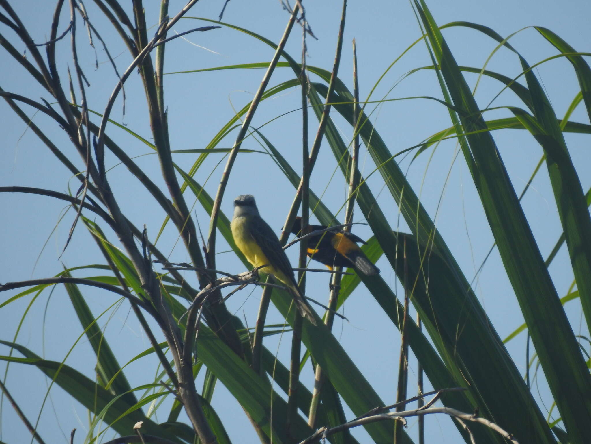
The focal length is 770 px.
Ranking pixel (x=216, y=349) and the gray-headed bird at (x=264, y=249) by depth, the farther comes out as the gray-headed bird at (x=264, y=249).
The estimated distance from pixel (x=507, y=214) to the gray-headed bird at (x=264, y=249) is 455 millimeters.
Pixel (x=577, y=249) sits 603 millimeters from the camera.
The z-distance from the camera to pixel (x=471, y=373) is 608 millimeters.
